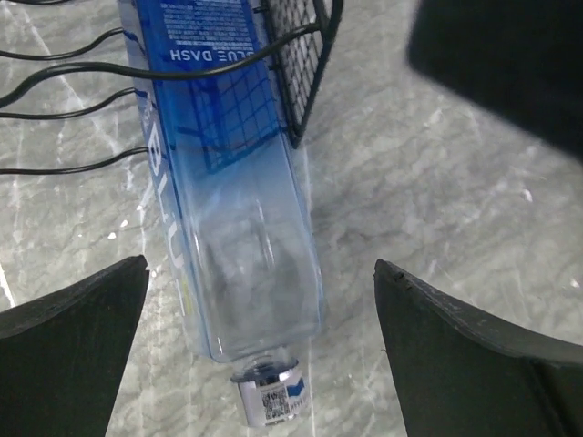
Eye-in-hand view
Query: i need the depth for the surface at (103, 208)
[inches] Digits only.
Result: 10
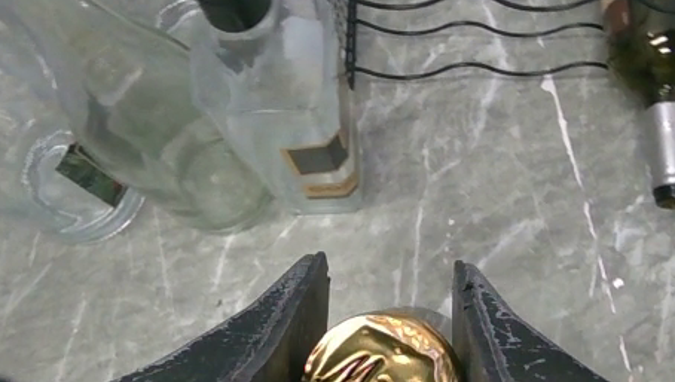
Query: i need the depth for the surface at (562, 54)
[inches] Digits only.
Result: 20
